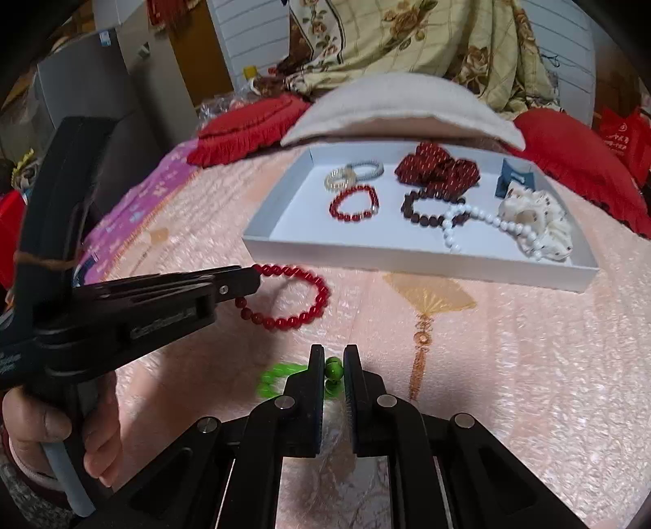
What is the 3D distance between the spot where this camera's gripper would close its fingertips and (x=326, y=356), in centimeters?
3.9

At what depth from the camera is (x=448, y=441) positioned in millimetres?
62

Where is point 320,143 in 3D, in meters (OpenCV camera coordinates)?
(-0.013, -0.269, 0.410)

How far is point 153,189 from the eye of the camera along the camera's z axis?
0.525 meters

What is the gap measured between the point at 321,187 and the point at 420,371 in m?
0.249

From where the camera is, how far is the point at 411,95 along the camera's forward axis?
298mm

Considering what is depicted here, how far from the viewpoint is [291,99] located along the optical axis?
44.9 cm

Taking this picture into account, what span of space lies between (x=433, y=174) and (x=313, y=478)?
0.299 meters

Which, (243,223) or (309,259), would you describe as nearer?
(309,259)

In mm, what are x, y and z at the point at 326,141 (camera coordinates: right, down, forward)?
(-3, -276, 411)

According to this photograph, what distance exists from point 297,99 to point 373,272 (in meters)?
0.509

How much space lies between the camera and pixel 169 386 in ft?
0.551

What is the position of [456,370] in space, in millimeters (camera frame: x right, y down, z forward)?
(83, 53, 142)

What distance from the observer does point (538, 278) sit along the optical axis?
0.154m

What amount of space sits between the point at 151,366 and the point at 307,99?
35.79 inches

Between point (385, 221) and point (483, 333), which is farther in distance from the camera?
point (385, 221)

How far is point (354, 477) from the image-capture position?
0.114m

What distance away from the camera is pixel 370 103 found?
331 mm

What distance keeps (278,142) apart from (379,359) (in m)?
0.451

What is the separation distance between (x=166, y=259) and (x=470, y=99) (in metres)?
0.518

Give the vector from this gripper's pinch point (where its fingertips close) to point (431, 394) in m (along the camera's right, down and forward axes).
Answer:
(0.063, 0.028, 0.007)

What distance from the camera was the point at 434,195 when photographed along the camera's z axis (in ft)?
0.806

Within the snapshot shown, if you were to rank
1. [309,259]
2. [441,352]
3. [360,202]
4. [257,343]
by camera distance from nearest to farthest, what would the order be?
1. [441,352]
2. [257,343]
3. [309,259]
4. [360,202]

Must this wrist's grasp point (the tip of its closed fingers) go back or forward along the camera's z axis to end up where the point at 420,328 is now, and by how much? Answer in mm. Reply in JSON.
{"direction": "forward", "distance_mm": 36}

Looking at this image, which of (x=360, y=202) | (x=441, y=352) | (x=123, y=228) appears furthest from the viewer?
(x=123, y=228)

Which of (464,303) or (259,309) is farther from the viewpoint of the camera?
(259,309)

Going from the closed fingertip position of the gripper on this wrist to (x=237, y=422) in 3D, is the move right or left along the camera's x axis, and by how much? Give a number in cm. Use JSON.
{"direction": "left", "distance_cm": 3.1}
